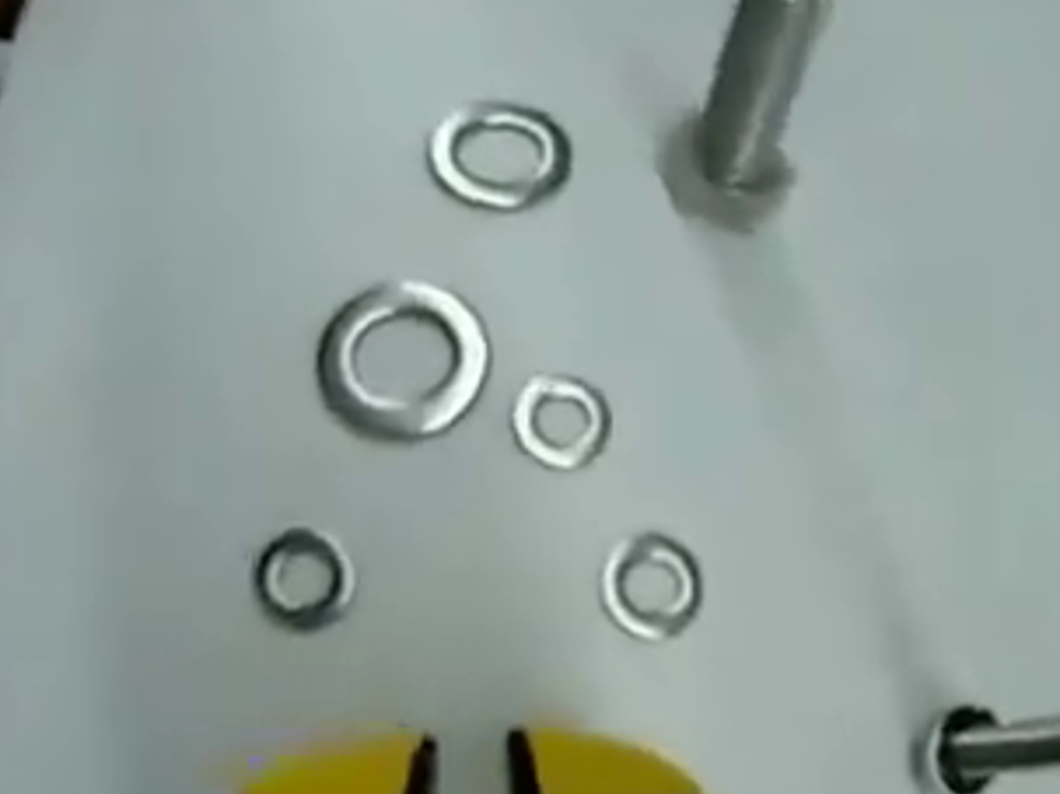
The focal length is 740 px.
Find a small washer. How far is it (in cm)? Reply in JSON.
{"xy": [481, 120], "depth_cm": 18.5}
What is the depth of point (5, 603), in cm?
13.8
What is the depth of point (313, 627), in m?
0.134
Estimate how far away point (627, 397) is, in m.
0.150
